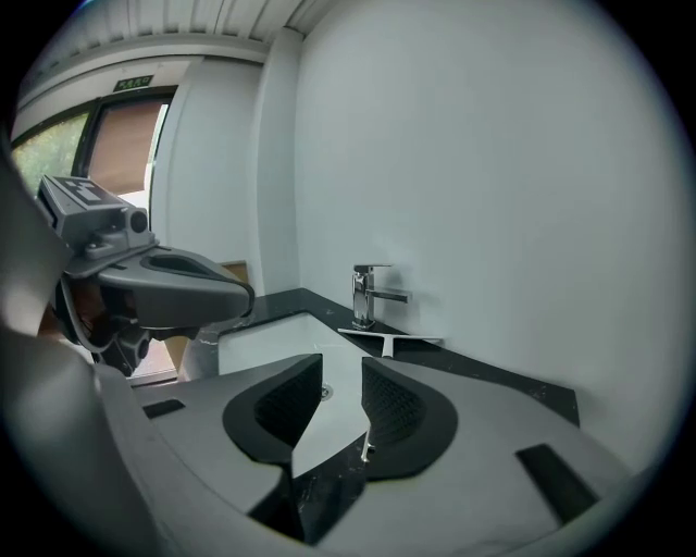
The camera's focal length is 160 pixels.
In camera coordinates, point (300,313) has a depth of 0.567 m.
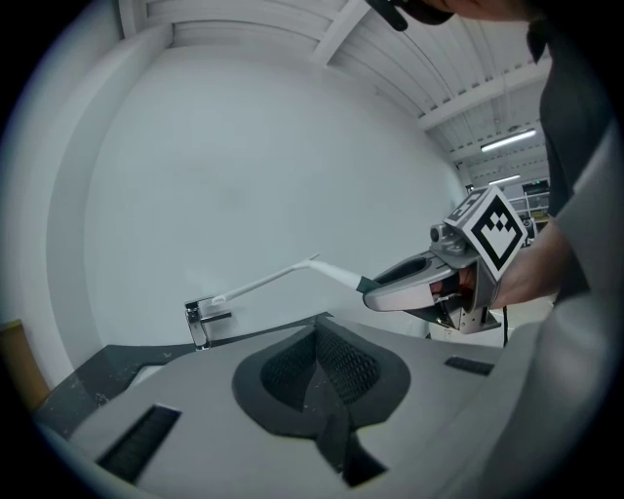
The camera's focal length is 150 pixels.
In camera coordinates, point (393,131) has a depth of 1.051 m.
